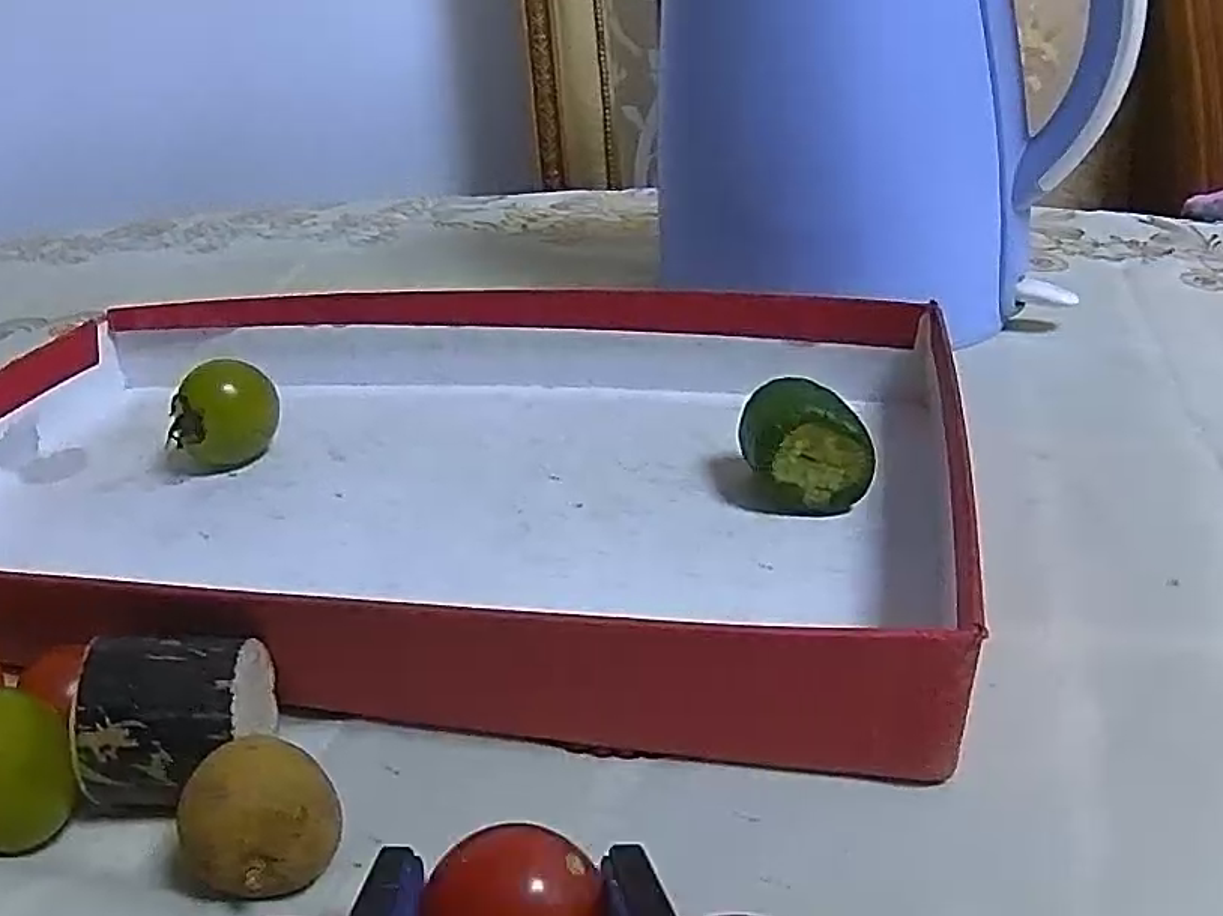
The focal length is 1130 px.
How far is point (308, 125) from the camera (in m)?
1.088
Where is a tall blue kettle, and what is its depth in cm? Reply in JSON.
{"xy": [852, 59], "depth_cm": 35.2}
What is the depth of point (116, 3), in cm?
102.0
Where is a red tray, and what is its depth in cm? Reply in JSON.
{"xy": [642, 659], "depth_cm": 20.0}
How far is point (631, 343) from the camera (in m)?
0.363
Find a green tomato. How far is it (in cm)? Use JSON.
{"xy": [224, 415], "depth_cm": 33.7}
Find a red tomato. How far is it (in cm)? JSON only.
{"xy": [514, 915], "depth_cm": 12.9}
